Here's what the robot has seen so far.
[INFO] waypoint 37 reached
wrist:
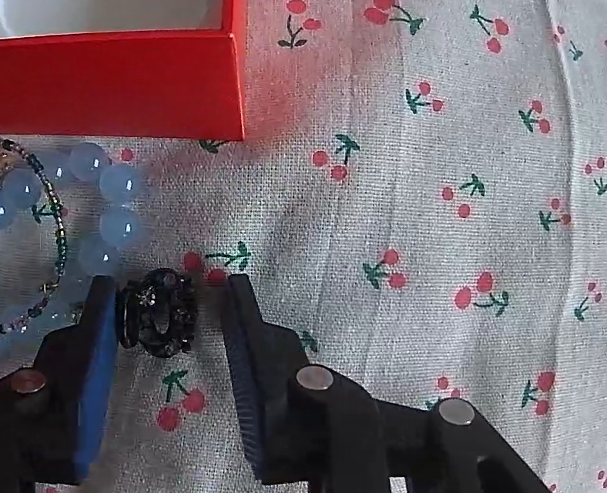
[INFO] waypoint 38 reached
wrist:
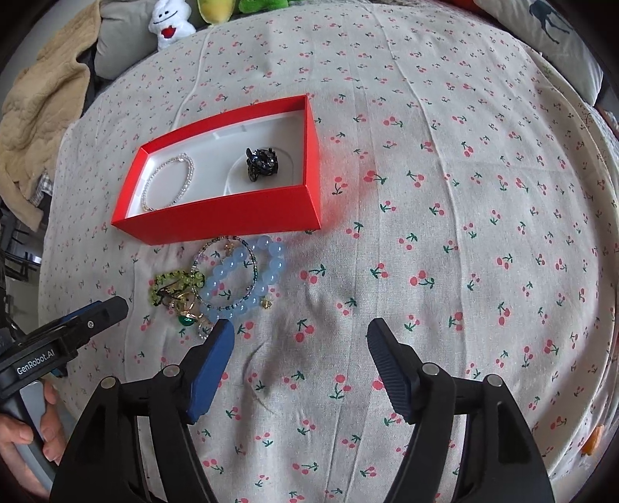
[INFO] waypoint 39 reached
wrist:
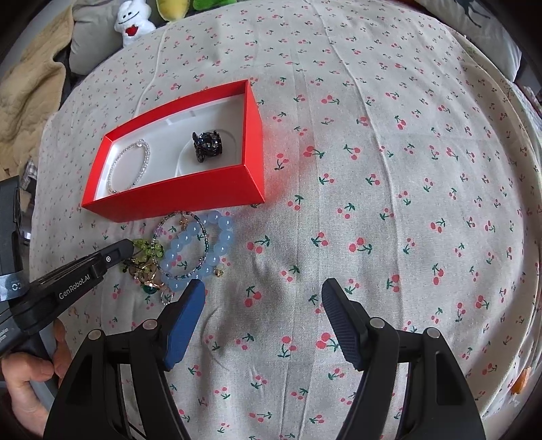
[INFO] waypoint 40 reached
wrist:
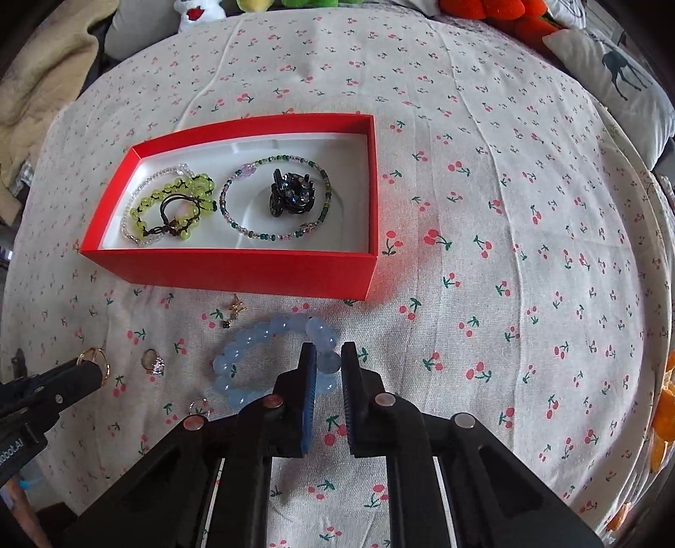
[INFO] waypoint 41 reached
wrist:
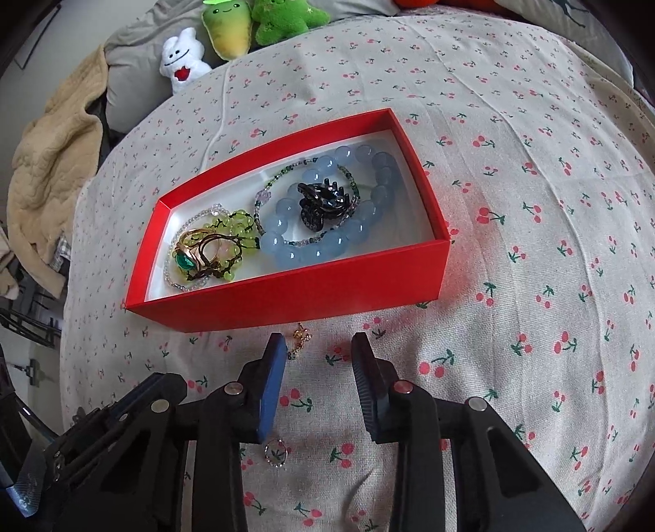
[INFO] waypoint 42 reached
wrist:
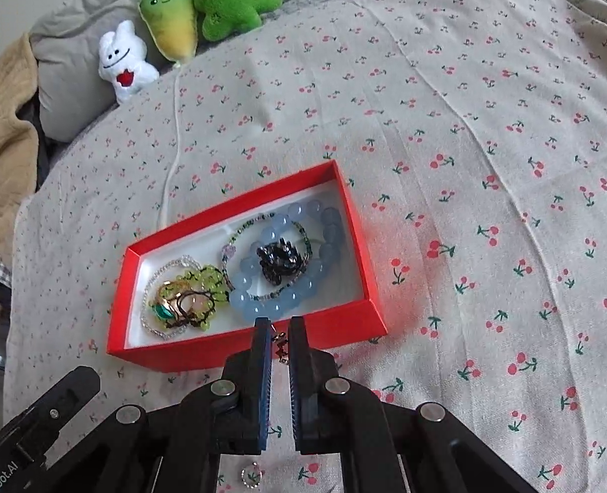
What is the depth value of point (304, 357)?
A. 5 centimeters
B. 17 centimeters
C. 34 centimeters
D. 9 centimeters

D

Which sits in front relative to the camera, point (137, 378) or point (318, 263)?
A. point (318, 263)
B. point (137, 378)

A

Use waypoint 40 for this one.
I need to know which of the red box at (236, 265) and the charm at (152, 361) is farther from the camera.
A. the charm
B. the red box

A

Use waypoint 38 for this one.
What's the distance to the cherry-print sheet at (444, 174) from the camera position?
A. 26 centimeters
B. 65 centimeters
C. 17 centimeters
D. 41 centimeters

C

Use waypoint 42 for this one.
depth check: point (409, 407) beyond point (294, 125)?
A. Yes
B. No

B

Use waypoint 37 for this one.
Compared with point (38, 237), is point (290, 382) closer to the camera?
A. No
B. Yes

B

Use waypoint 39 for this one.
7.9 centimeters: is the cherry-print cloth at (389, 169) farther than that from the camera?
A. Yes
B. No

A

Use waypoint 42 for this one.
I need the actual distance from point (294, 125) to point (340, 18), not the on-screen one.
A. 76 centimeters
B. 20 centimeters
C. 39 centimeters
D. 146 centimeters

B

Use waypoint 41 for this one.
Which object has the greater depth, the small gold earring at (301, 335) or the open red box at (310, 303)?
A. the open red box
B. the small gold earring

B

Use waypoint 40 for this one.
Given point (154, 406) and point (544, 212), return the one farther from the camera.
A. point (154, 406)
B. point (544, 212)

B

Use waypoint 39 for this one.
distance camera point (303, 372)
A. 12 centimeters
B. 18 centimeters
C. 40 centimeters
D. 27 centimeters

A

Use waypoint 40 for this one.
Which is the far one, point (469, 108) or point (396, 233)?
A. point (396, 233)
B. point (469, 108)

B

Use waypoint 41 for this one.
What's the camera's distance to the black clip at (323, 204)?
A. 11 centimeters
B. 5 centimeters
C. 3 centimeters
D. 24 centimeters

A

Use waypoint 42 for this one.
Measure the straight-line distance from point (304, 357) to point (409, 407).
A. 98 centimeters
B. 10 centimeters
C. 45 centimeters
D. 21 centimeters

B

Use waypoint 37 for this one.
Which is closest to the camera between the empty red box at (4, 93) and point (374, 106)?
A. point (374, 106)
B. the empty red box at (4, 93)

B

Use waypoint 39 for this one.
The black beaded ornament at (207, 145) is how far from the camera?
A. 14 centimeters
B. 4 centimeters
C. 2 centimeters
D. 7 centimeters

A

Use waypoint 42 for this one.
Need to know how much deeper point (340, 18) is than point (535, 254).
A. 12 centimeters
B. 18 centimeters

B

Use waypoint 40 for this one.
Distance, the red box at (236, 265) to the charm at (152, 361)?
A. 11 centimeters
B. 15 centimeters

A

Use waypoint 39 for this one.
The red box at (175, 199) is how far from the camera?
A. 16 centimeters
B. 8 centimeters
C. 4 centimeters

A

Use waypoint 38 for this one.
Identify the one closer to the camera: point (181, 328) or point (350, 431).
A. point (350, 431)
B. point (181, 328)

A

